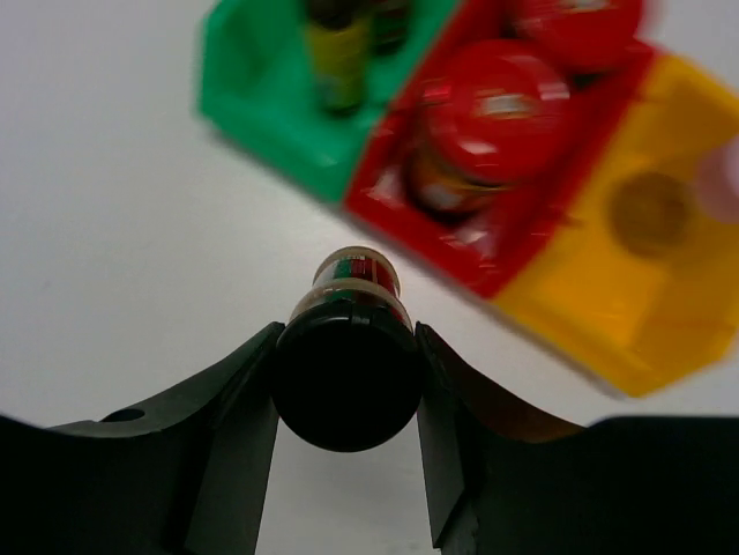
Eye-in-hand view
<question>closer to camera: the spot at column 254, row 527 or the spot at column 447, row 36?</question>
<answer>The spot at column 254, row 527.</answer>
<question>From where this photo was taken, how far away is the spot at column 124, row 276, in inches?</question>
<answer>Approximately 13.3 inches.</answer>
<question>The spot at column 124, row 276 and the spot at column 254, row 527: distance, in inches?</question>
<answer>Approximately 11.2 inches.</answer>
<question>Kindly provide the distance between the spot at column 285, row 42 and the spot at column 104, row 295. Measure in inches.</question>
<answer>Approximately 9.4 inches.</answer>
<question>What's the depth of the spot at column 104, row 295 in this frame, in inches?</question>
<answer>Approximately 13.2 inches.</answer>
